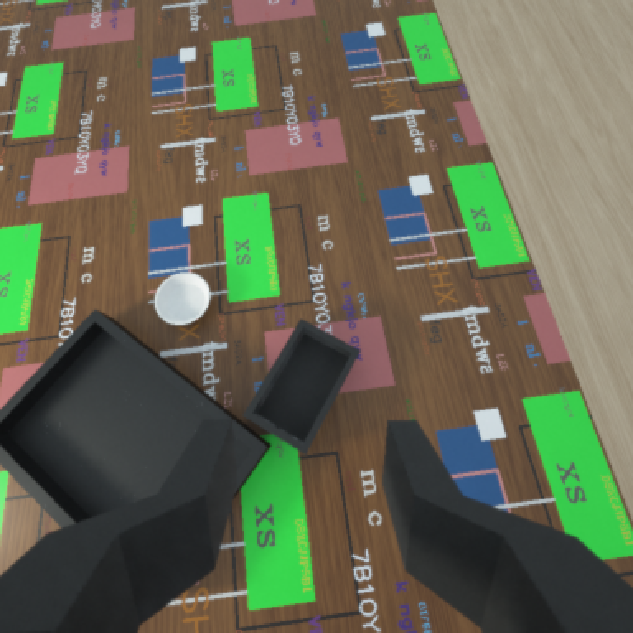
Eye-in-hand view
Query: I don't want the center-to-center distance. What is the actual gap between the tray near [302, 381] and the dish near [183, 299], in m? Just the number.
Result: 0.084
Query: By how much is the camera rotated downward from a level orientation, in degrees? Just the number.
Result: 72
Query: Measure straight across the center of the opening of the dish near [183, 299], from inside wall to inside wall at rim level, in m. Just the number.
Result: 0.049
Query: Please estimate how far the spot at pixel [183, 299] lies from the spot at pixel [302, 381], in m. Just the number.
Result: 0.142
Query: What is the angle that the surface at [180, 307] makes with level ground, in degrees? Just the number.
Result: 1
